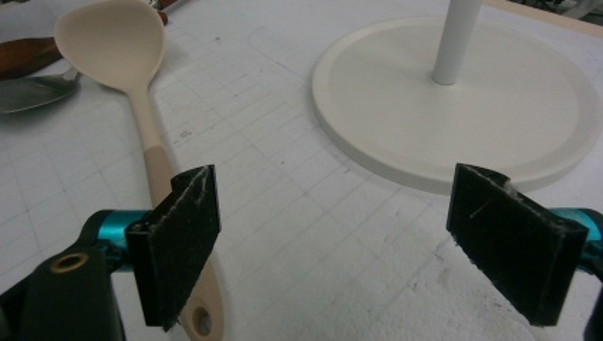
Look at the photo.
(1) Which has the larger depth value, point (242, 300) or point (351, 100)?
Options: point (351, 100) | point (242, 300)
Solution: point (351, 100)
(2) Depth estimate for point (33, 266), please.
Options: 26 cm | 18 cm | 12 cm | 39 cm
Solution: 18 cm
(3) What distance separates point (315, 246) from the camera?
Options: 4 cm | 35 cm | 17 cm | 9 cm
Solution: 17 cm
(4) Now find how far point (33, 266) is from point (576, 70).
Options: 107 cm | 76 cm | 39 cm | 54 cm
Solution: 39 cm
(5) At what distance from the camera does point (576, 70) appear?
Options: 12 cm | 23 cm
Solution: 23 cm
